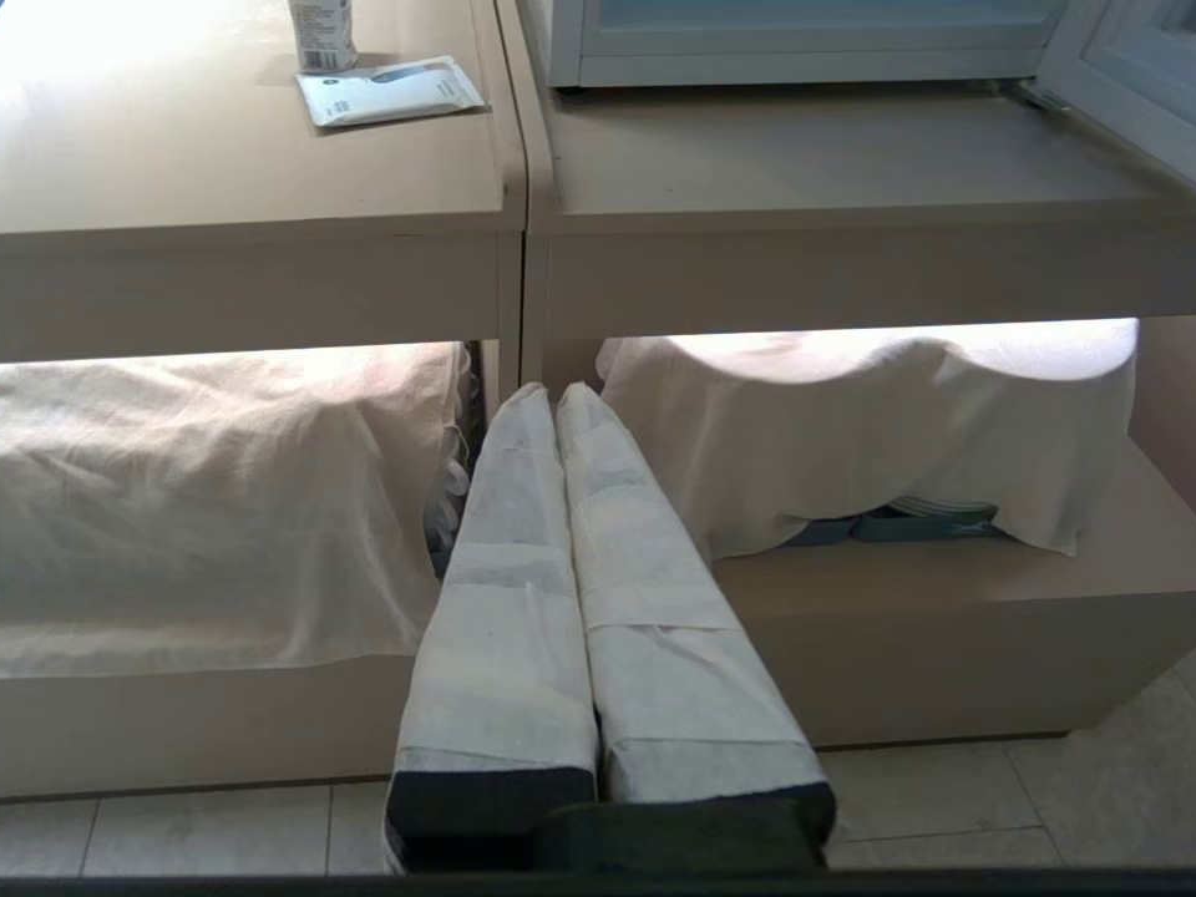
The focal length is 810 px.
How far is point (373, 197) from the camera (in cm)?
49.4
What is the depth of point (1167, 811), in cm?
110.9
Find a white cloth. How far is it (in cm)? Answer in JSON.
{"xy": [76, 518], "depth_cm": 80.2}
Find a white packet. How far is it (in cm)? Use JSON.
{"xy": [425, 89], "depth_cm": 58.4}
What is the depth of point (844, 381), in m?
0.767
